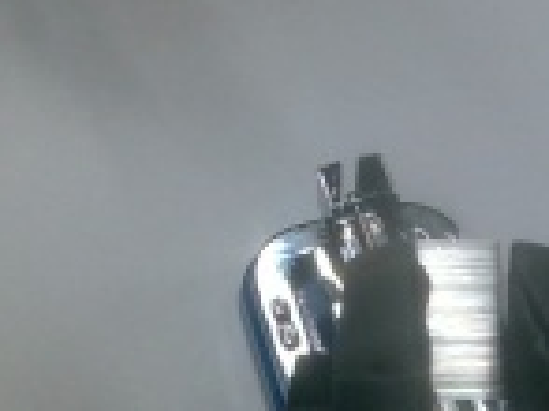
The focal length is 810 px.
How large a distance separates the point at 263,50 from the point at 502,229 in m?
0.100

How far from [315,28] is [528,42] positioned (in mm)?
70

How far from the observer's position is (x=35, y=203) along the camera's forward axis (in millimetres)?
234

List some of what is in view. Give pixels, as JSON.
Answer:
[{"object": "short staple strip", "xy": [457, 319]}]

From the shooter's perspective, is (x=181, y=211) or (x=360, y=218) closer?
(x=360, y=218)

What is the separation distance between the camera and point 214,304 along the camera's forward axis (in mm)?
208

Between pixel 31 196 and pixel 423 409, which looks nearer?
pixel 423 409

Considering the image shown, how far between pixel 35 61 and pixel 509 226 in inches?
6.17

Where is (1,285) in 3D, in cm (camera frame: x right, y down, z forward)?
(-6.8, 2.1, 21.7)

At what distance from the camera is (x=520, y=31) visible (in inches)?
10.47

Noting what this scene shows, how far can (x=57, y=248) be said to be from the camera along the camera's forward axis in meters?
0.223

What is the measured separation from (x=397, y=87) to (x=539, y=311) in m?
0.176

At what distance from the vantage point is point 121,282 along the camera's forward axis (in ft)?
0.704

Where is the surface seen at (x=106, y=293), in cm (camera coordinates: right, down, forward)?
(-4.2, 2.3, 21.3)

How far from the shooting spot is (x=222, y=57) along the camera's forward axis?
0.875 ft

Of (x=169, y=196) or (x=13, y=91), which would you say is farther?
(x=13, y=91)

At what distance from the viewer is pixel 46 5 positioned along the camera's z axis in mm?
289

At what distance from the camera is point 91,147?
0.245 metres
